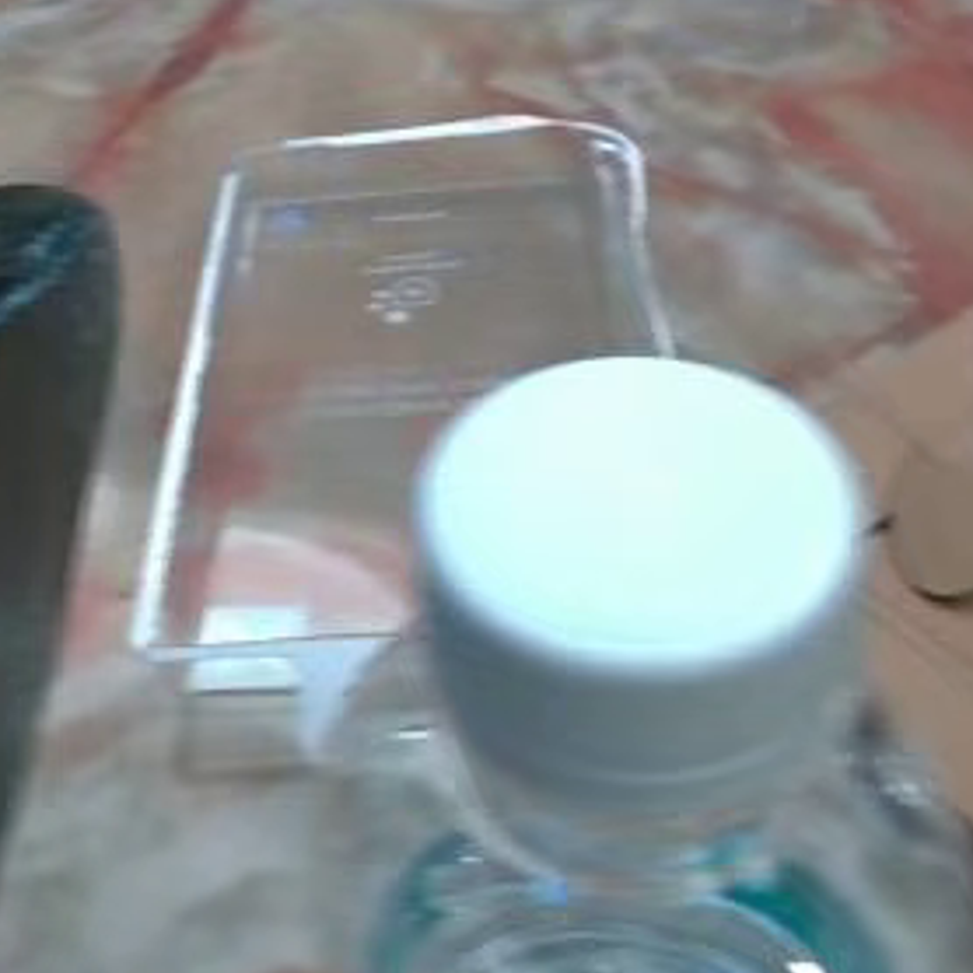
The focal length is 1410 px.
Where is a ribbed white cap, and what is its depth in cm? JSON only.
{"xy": [642, 523], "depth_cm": 8.1}
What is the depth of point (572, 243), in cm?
33.9
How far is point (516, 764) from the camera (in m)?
0.086
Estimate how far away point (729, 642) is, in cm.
7.9
